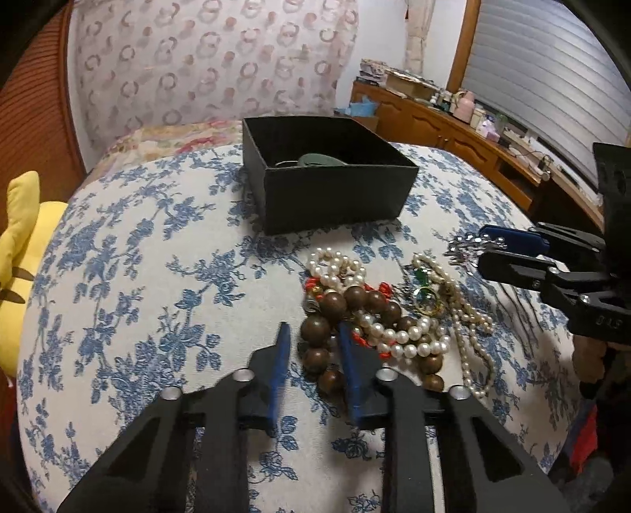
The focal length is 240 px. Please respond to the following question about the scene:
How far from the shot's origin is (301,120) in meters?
0.227

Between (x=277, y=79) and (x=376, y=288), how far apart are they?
82.30 inches

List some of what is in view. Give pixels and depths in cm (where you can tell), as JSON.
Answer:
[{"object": "black box", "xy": [327, 173], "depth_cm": 15.2}, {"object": "wooden dresser", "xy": [453, 126], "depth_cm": 111.2}, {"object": "brown wooden bead bracelet", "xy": [315, 329]}, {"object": "green-stone ring", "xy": [426, 304]}, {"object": "yellow plush toy", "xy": [23, 220]}]

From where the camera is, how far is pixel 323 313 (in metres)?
0.121

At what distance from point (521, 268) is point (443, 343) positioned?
6.5cm

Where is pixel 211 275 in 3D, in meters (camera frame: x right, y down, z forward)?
(-0.068, 0.005, 0.151)

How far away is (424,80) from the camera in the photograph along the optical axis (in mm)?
1261

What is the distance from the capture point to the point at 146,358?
0.107m

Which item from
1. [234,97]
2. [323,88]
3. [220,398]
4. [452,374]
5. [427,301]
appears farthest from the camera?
[323,88]

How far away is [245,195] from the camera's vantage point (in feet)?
0.690

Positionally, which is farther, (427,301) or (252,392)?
(427,301)

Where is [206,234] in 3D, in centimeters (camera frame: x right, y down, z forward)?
(-8.4, -2.6, 17.3)

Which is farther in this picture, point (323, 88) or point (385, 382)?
point (323, 88)

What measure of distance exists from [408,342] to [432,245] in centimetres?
11.0

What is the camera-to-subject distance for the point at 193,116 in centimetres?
148.6

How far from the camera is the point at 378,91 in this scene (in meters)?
1.549

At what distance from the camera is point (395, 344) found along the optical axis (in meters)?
0.127

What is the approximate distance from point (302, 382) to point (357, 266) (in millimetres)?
83
